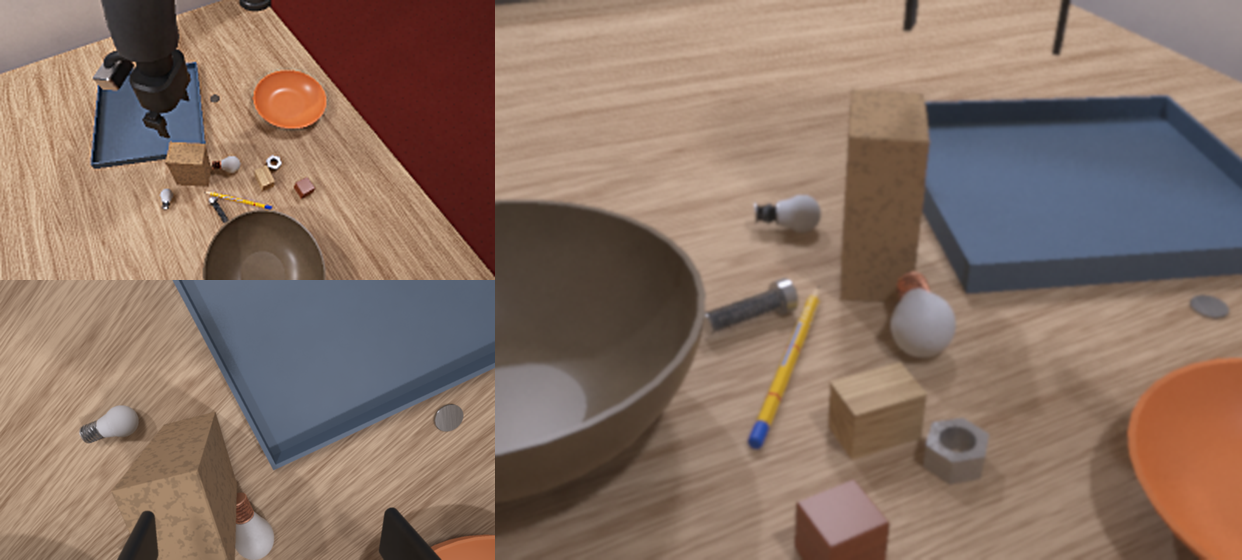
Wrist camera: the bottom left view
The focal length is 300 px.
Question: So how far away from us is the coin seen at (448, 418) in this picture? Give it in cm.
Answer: 22.8 cm.

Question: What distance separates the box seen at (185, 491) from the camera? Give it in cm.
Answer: 13.3 cm.

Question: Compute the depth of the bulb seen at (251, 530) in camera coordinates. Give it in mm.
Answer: 224 mm.

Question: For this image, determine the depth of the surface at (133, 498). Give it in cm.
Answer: 13.4 cm.

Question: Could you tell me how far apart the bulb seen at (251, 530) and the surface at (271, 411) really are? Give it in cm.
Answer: 8.9 cm.

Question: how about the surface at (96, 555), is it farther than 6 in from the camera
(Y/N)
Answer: Y.

